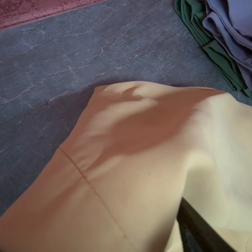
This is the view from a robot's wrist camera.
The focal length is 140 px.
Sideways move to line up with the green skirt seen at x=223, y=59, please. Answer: 7.2 inches right
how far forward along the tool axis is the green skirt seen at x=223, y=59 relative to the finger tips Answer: 8.6 inches
